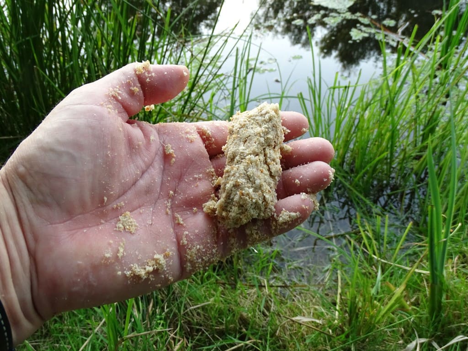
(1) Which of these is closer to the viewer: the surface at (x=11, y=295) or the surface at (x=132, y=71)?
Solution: The surface at (x=11, y=295).
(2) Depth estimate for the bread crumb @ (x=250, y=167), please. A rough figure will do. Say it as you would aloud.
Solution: Two hundred seventy-two millimetres.
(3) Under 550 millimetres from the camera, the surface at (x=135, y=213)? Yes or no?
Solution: Yes.
